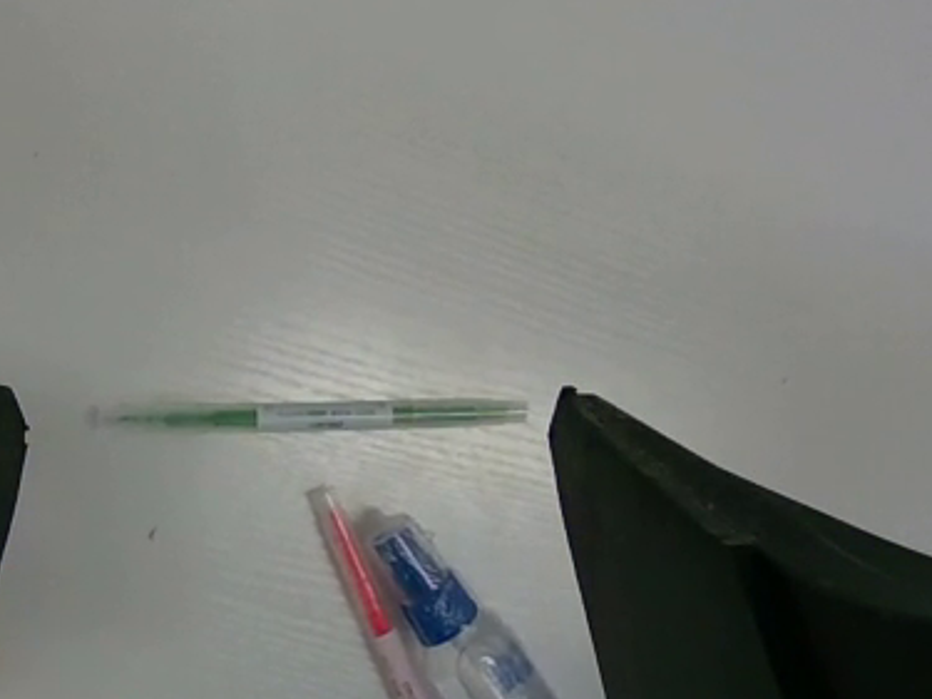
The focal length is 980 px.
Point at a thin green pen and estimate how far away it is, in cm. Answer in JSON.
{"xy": [309, 416], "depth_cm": 34.0}
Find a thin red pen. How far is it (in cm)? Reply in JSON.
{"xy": [398, 670], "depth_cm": 33.5}
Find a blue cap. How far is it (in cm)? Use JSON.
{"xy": [438, 610], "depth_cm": 32.2}
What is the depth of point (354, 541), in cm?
33.8
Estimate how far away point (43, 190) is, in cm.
32.7
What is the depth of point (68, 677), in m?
0.313
